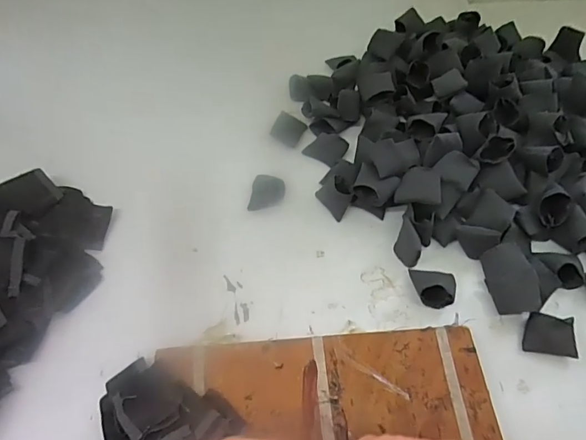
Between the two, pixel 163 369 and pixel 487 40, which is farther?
pixel 487 40

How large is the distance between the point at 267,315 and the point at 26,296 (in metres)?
0.214

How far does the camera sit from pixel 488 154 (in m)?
0.437

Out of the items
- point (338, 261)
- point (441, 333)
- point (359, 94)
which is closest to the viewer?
point (441, 333)

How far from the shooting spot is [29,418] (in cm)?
35.4

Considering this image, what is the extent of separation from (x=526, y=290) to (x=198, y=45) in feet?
1.798

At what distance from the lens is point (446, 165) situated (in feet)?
1.433

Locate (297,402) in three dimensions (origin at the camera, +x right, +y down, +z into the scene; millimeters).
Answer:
(3, 146, 347)

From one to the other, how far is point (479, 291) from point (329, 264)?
0.142 meters

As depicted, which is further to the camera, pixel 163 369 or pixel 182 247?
pixel 182 247

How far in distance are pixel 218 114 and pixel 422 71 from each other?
28.8 cm

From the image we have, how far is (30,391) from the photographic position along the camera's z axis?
36.4cm

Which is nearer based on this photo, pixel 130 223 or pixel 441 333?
pixel 441 333

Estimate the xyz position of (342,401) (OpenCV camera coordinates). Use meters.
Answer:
(0.040, 0.146, 0.349)

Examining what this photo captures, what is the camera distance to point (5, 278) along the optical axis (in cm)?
37.5

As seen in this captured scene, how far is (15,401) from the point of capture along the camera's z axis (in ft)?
1.178

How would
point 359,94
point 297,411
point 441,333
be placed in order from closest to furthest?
point 297,411, point 441,333, point 359,94

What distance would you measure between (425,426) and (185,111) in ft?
1.630

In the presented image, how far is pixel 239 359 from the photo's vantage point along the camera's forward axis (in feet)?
1.195

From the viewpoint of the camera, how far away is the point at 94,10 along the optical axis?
27.02 inches

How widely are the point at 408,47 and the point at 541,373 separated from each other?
0.410 meters

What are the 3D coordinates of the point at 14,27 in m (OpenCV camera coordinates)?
(-0.421, -0.290, 0.654)

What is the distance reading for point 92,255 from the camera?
426 mm
